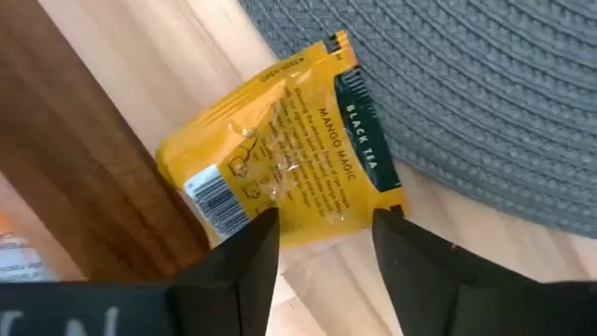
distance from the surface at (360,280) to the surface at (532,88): 3.3 in
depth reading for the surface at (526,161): 3.6 in
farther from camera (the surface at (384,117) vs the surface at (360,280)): the surface at (360,280)
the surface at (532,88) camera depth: 3.3 in
